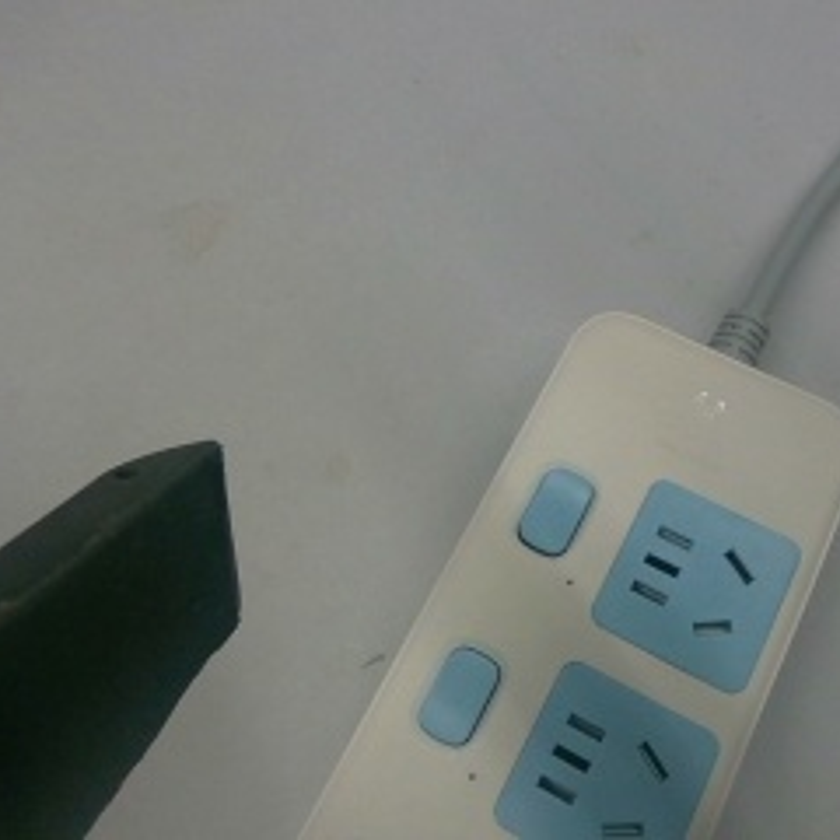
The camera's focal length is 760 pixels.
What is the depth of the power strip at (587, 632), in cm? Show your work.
Actual span ≈ 6.8 cm
Edges: (450, 563), (756, 717)
Span in pixels = sqrt((756 - 450)^2 + (717 - 563)^2) = 343 px
Depth = focal length * actual span / span in pixels = 760 * 6.8 / 343 = 15.1 cm
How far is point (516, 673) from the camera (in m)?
0.152
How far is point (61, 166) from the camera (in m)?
0.229
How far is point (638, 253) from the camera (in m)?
0.210
